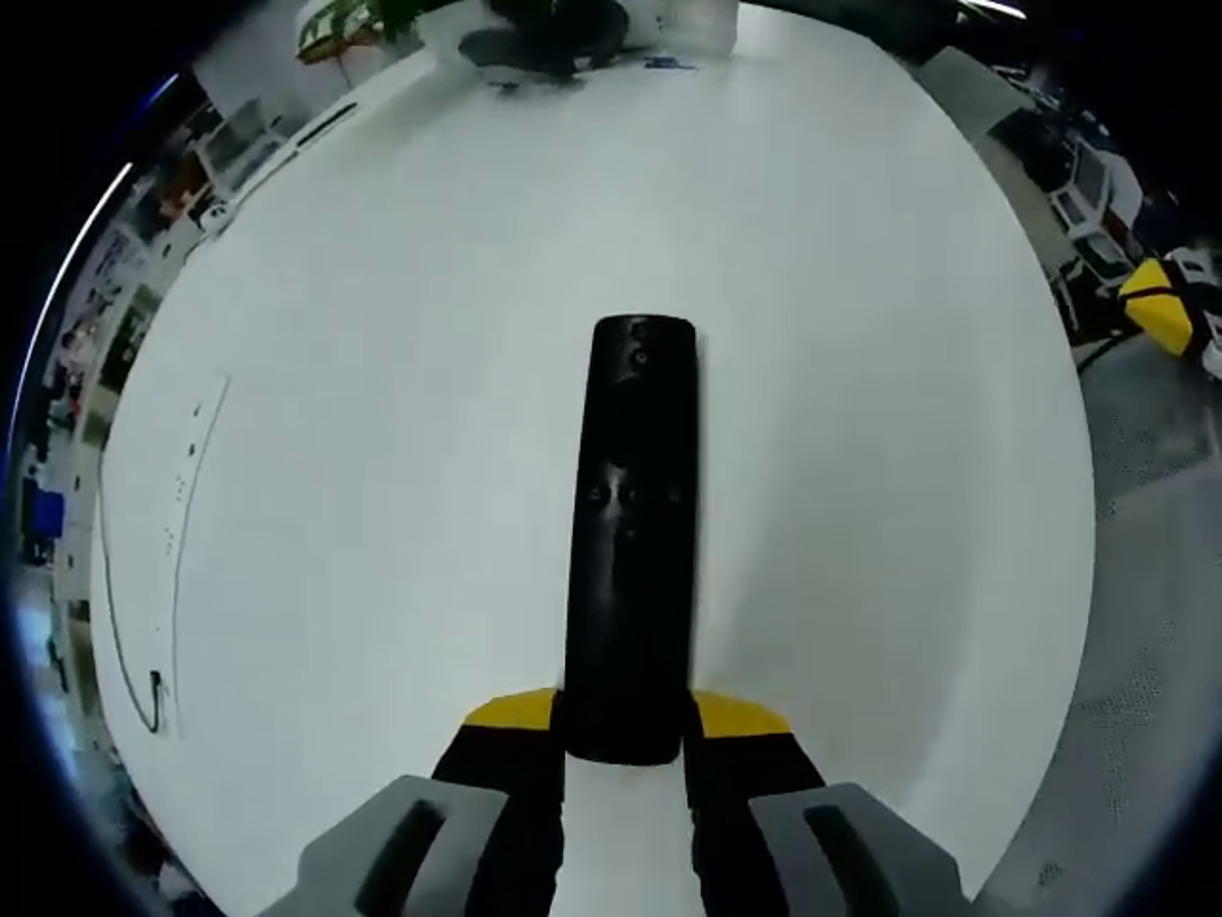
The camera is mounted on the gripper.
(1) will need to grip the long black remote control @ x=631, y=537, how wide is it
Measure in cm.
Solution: 3.6cm
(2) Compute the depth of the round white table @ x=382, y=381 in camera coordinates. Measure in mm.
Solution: 154mm
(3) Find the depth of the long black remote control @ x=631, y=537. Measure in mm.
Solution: 113mm
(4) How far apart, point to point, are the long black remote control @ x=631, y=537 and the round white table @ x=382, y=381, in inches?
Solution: 5.4in
